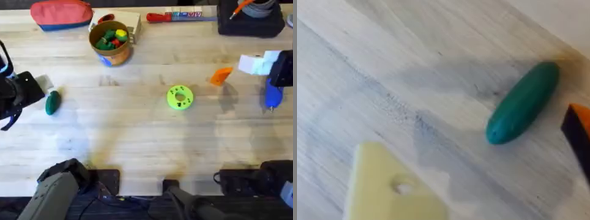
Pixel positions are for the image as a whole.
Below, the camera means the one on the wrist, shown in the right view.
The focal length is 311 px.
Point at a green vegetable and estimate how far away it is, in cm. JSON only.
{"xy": [523, 101], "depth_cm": 27.3}
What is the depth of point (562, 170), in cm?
29.8
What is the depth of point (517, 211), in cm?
30.3
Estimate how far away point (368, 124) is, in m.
0.333
